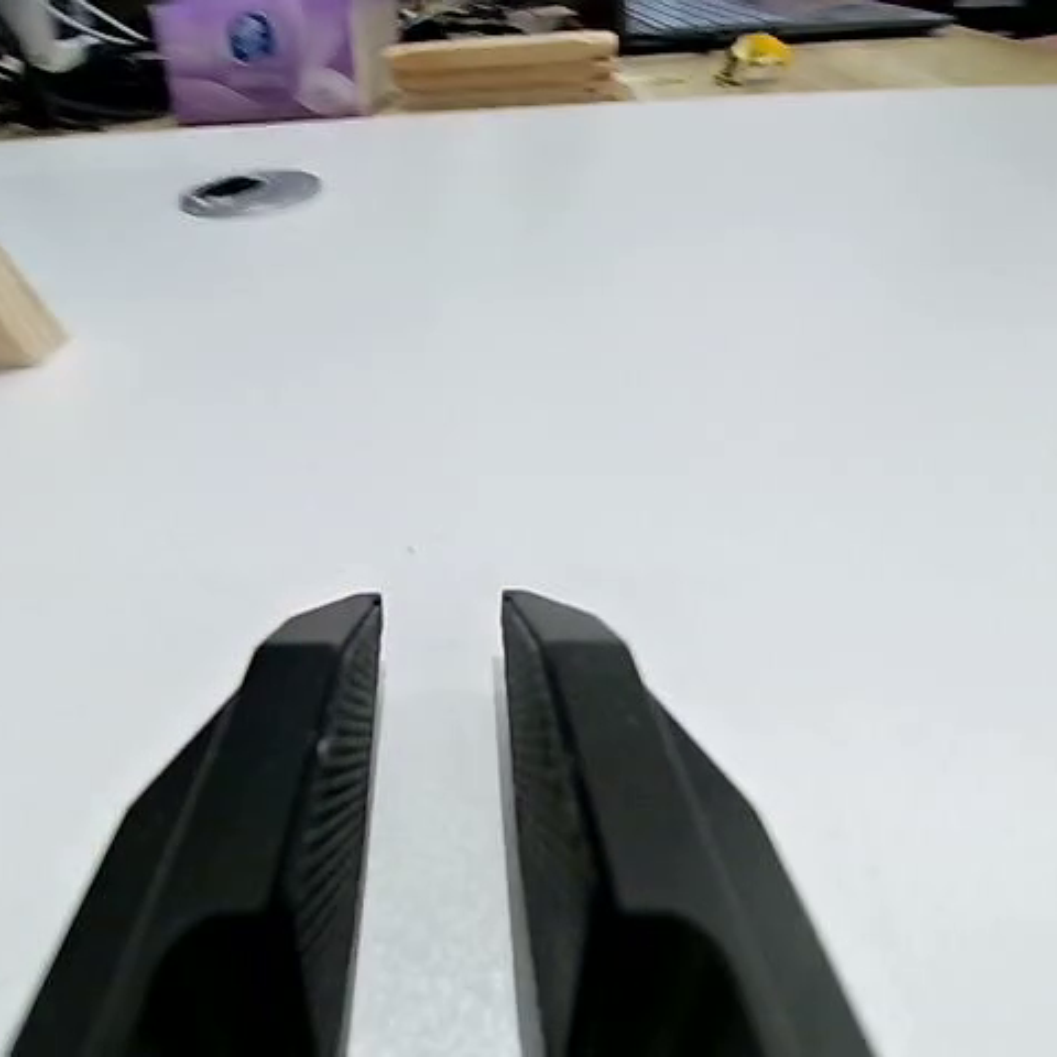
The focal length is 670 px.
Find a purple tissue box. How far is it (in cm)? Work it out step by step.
Position in the image: (249, 60)
Edge pixels: (166, 61), (379, 61)
Apparent size = 379 - 166 = 213 px
Physical size ≈ 12.7 cm
Distance from the camera = focal length * physical size / apparent size = 670 * 12.7 / 213 = 39.9 cm
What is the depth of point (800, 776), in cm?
9.8
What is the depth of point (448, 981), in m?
0.08
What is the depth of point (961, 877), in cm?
8.7
